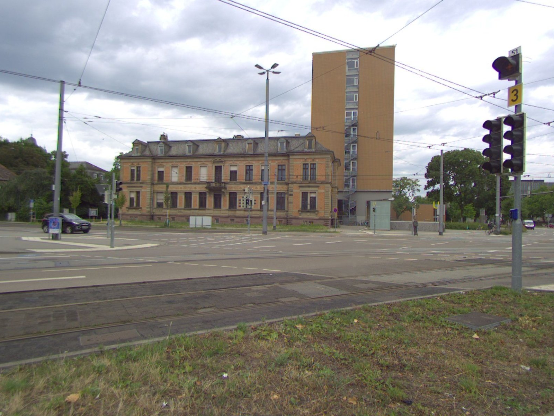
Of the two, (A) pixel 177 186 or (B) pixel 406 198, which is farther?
(B) pixel 406 198

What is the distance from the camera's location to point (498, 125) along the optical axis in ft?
23.0

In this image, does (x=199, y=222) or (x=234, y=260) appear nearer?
(x=234, y=260)

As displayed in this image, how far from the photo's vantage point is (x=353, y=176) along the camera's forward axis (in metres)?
77.0

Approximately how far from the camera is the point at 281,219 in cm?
5245

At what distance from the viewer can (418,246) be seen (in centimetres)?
1914

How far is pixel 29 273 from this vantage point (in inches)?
315

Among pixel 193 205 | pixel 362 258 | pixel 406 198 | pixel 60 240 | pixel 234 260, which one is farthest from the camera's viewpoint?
pixel 406 198

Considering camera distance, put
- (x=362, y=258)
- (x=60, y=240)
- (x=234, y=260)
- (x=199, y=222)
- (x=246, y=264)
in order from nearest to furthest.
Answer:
(x=246, y=264) < (x=234, y=260) < (x=362, y=258) < (x=60, y=240) < (x=199, y=222)

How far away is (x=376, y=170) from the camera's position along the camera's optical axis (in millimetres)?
76010

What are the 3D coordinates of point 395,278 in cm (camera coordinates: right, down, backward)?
(300, 170, -878)

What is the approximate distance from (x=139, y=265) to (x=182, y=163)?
4838 centimetres

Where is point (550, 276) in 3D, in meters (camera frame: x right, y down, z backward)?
(7.40, 1.78, -9.58)

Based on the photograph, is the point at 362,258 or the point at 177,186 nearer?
the point at 362,258

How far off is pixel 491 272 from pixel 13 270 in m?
13.1

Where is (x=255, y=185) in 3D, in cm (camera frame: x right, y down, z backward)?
(-347, -343, -5338)

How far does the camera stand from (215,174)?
61.4 meters

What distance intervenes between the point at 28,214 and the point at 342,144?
61.1m

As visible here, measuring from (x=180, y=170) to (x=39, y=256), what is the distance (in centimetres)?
4631

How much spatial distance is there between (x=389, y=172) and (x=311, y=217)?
1287 inches

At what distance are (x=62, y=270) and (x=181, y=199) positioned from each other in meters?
48.6

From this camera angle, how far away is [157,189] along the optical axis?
57.1 metres

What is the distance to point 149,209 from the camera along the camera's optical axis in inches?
2224
